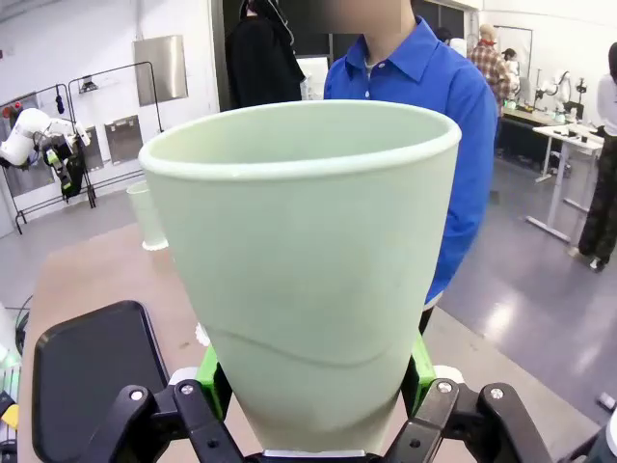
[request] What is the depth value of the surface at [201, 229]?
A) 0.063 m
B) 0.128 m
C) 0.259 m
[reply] A)
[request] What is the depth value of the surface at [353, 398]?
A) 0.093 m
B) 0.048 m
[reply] A)
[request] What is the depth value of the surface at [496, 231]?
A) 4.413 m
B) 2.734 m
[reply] B)
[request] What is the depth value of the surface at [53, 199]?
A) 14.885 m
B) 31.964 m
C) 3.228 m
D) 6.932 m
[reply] C)
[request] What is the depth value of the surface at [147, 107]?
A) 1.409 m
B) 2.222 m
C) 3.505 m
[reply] C)
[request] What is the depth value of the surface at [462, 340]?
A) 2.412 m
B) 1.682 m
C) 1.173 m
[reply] B)
